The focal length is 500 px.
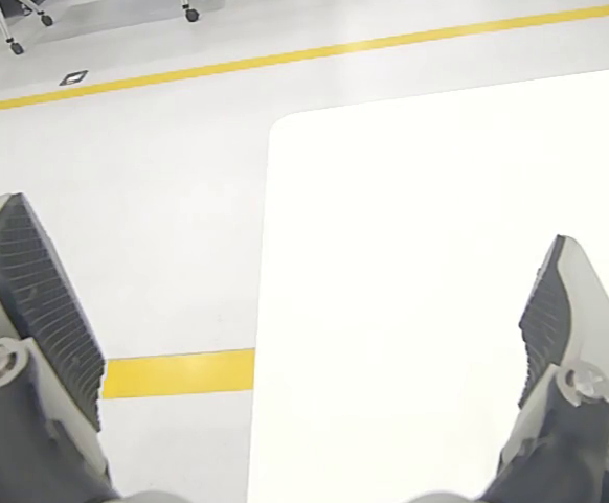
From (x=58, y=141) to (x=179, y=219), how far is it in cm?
85.8

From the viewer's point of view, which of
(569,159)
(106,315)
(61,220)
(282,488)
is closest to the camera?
(282,488)

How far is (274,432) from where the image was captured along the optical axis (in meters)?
0.30

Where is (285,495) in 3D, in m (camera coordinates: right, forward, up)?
(-0.011, 0.280, -0.132)

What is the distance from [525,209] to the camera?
0.37m

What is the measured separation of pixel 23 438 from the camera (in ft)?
0.24

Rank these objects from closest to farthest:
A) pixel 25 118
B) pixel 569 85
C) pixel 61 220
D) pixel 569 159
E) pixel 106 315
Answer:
pixel 569 159 < pixel 569 85 < pixel 106 315 < pixel 61 220 < pixel 25 118

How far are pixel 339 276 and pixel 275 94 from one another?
1843mm

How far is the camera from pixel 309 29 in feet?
8.24

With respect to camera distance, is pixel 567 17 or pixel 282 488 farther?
pixel 567 17

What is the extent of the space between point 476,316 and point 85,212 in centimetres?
168.6

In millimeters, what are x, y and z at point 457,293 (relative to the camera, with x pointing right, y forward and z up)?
(104, 341, -28)

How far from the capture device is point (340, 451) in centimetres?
29.0

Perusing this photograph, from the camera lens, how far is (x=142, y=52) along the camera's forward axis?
262.2 centimetres

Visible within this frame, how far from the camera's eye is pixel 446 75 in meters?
2.03

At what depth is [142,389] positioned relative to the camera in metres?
1.24

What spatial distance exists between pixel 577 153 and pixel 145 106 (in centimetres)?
208.0

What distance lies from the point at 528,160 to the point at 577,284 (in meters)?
0.34

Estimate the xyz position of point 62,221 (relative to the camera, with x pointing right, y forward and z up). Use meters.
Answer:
(-0.854, 1.752, 0.107)

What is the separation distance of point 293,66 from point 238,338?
1.41m

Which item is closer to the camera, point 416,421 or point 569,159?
point 416,421

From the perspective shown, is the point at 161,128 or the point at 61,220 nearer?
the point at 61,220

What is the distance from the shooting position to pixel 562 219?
363mm
